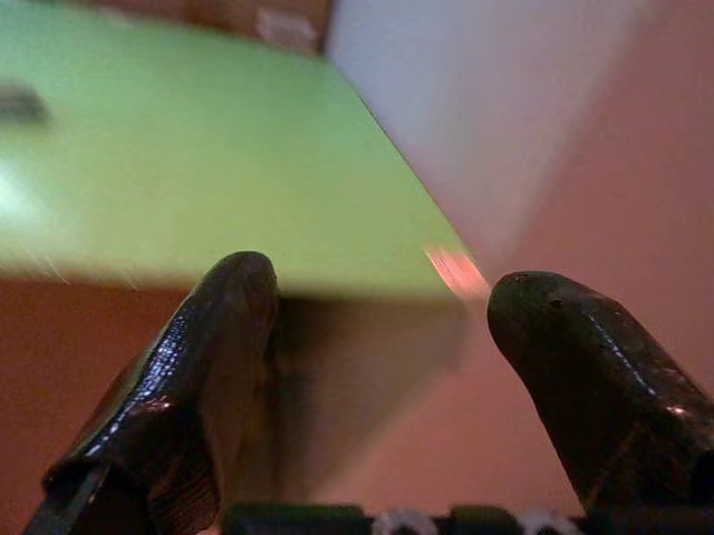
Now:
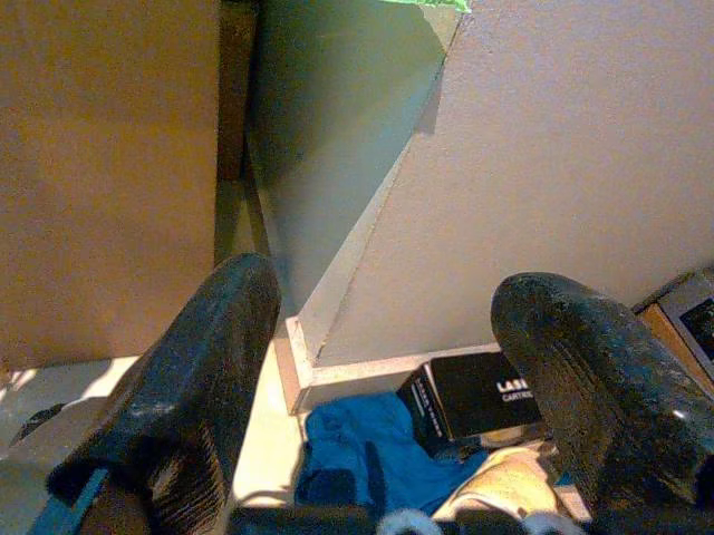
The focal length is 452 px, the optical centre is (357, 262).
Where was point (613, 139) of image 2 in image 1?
hidden
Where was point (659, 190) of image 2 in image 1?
hidden
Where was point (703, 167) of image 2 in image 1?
out of view
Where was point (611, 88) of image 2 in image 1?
hidden
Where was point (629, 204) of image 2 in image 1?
hidden
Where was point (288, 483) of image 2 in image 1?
out of view
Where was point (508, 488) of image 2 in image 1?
out of view
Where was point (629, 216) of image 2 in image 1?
hidden
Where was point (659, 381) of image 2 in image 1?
on the gripper
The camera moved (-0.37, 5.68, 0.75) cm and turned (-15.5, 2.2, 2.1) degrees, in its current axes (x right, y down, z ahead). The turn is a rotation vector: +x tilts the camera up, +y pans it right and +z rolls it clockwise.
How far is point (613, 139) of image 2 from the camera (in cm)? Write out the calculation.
In image 1: hidden, so can't triangulate
Depth ~ 33.3 cm
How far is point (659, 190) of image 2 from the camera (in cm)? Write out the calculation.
In image 1: hidden, so can't triangulate
Depth ~ 40.6 cm
